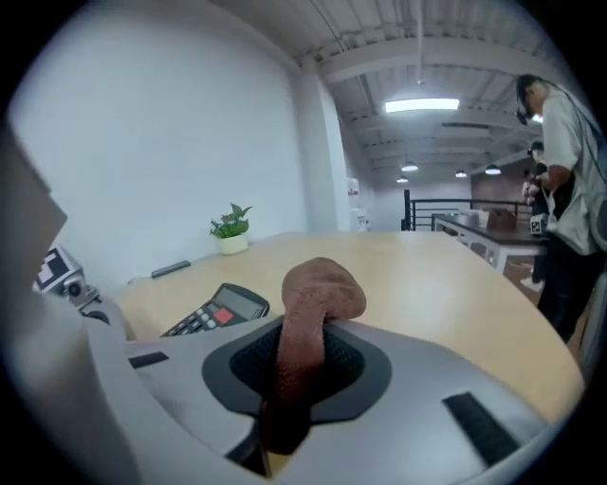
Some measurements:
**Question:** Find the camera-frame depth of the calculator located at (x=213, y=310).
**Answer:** 17.2 centimeters.

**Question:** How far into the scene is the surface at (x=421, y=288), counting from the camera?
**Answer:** 20.7 centimeters.

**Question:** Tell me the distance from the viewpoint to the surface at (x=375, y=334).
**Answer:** 6.4 centimeters.

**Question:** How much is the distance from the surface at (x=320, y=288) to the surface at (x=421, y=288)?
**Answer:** 23.5 centimeters.

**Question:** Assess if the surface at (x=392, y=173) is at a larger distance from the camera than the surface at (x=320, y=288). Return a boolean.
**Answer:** True

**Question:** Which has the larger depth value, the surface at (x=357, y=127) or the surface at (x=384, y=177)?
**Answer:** The surface at (x=384, y=177).

